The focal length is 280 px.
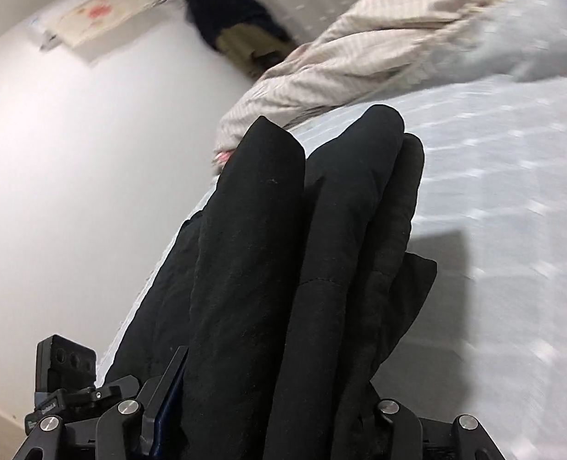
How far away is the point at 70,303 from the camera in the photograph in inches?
41.17

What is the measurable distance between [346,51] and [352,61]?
36 mm

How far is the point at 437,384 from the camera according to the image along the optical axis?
0.174 m

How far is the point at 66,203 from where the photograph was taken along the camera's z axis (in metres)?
1.096

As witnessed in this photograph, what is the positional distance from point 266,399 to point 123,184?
4.978 ft

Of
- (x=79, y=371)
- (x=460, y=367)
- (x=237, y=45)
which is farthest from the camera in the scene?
(x=237, y=45)

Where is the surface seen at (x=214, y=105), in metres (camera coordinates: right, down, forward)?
(-0.447, -0.865, 1.765)

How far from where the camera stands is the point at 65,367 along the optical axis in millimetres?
203

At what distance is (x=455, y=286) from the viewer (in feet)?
0.718

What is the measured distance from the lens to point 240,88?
1.924 metres

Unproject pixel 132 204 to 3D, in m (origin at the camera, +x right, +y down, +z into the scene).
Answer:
(-0.783, -0.158, 1.335)

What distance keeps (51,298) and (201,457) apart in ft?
4.694

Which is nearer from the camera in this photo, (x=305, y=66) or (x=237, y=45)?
(x=305, y=66)

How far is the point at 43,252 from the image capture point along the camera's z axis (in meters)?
0.987

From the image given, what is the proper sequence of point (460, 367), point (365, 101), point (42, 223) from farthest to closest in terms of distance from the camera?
point (42, 223), point (365, 101), point (460, 367)

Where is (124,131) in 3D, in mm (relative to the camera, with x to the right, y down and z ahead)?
(-866, -594, 1343)

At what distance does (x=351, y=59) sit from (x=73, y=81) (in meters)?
1.535

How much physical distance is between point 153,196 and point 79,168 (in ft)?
1.475

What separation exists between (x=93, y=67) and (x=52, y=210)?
917 millimetres

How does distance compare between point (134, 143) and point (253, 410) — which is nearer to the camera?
point (253, 410)

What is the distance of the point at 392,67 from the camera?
48.1 centimetres

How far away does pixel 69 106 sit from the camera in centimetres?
111.7

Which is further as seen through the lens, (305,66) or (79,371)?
(305,66)
